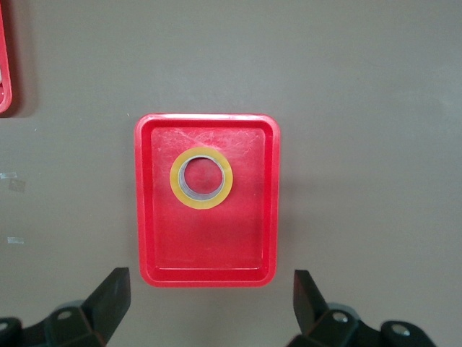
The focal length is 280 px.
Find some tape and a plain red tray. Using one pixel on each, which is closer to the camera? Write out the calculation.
Tape: pixel (193, 199), depth: about 49.8 cm
Plain red tray: pixel (224, 245), depth: about 56.5 cm
Compare the depths: 49.8 < 56.5
Closer to the camera: tape
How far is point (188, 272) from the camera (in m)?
0.56
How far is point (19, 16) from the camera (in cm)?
49.9
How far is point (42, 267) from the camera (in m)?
0.56
